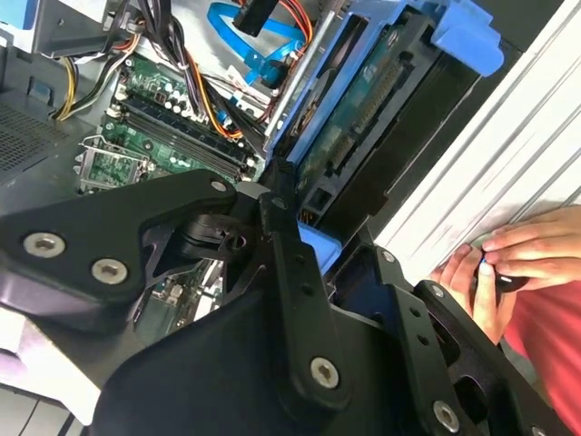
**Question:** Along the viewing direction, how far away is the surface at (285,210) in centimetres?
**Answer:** 11.3

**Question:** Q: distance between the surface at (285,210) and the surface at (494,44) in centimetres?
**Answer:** 7.2

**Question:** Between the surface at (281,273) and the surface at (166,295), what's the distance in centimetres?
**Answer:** 41.8

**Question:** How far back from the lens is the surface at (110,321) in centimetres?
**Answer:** 6.4

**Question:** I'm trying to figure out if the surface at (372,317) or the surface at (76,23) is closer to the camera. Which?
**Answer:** surface at (372,317)

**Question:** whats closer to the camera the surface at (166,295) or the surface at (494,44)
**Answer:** surface at (494,44)

